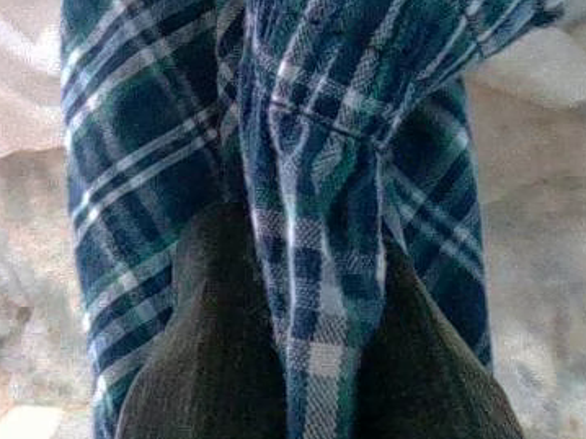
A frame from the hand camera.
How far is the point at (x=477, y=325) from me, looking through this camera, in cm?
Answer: approx. 11.6 cm
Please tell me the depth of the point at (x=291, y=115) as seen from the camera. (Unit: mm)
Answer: approx. 63 mm
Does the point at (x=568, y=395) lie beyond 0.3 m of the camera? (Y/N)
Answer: Y
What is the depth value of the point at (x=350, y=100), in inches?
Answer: approx. 2.5 in
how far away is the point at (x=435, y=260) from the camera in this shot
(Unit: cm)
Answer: approx. 11.1 cm
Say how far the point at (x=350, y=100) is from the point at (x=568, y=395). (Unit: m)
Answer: approx. 0.750 m
